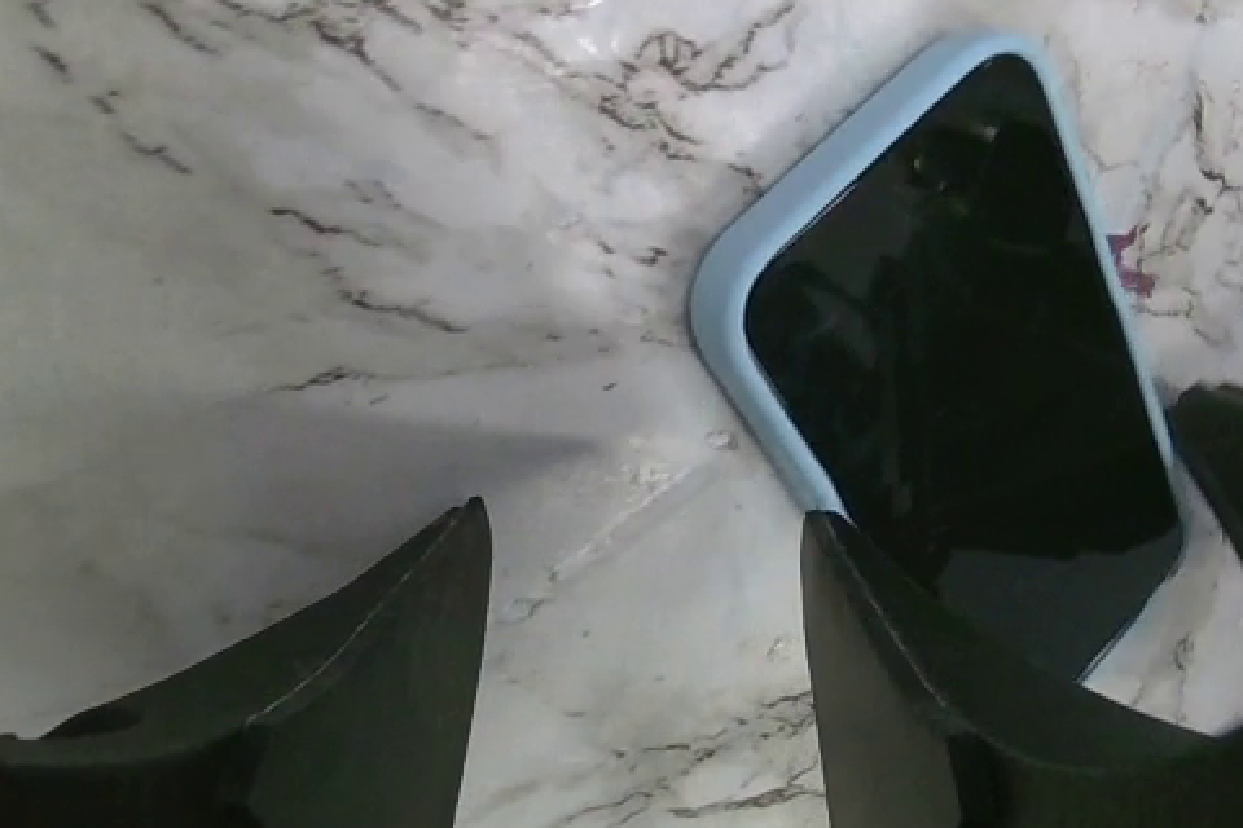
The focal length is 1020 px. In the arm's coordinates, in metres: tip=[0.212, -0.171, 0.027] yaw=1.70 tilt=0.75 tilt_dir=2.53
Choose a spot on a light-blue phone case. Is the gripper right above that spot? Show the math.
Light-blue phone case: at (718, 301)
Going straight down, the gripper lands at: (593, 493)
Error right in the picture ≈ 0.017 m
Error up in the picture ≈ 0.030 m
Picture right, in the arm's axes = (cos(yaw), sin(yaw)) = (cos(1.70), sin(1.70)) = (-0.129, 0.992)
Picture up, in the arm's axes = (-sin(yaw), cos(yaw)) = (-0.992, -0.129)
Move = error right × picture right + error up × picture up = 0.017 × (-0.129, 0.992) + 0.030 × (-0.992, -0.129) = (-0.032, 0.013) m
Goal = tip + move = (0.212, -0.171) + (-0.032, 0.013) = (0.180, -0.158) m
Distance to move = √((-0.032)² + 0.013²) = 0.035 m
Lined up (within 0.02 m)? 0.035 ≥ 0.02, so no
